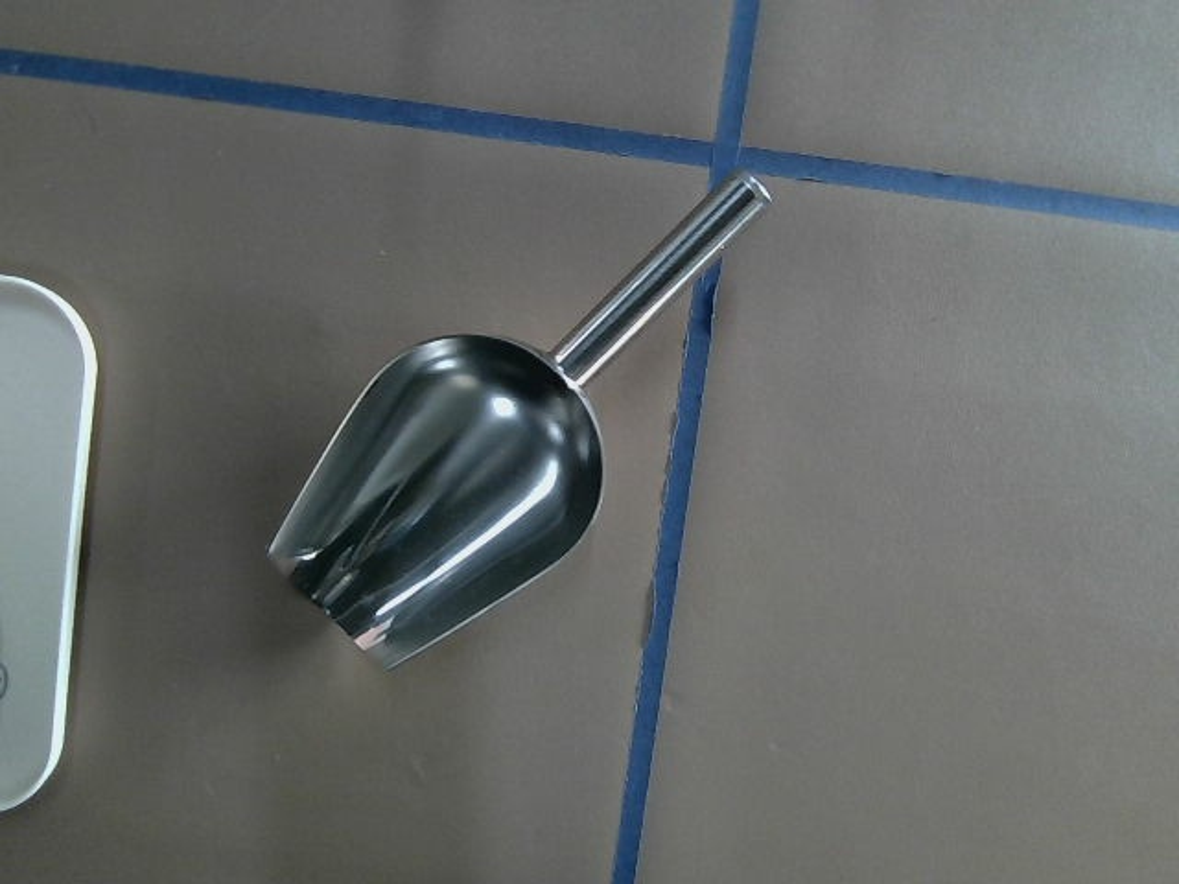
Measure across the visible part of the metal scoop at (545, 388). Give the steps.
Actual span ~ 23.5 cm
Edge pixels: (324, 610), (754, 180)
Span in pixels = sqrt((754 - 324)**2 + (610 - 180)**2) = 608 px
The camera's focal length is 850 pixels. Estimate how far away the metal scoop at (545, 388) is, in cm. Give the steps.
Depth = focal length * actual span / span in pixels = 850 * 23.5 / 608 = 32.9 cm
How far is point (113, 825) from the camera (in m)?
0.37
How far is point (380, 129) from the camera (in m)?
0.34
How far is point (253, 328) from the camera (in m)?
0.35
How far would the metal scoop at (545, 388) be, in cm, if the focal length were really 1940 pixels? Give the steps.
Depth = focal length * actual span / span in pixels = 1940 * 23.5 / 608 = 75.0 cm
